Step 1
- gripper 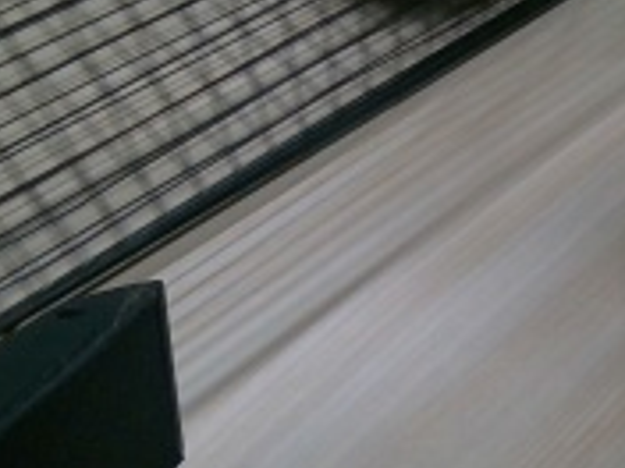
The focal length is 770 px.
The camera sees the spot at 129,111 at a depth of 28.0 cm.
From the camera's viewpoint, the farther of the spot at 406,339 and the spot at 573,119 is the spot at 573,119.
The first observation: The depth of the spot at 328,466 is 19.9 cm.
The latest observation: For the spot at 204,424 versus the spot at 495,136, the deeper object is the spot at 495,136.
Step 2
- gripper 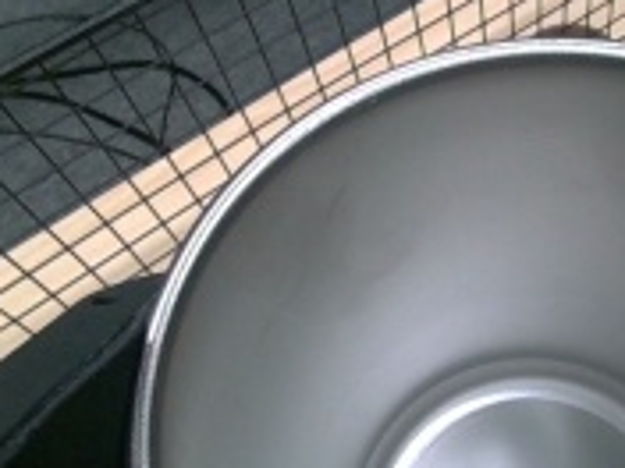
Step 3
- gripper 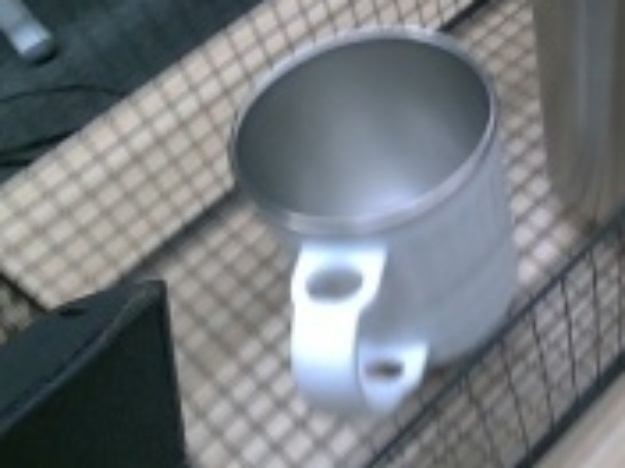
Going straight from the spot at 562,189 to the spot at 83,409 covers 27.6 cm.
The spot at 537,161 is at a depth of 35.9 cm.
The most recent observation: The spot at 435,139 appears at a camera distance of 28.0 cm.
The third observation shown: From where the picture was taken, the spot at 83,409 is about 7.7 cm away.
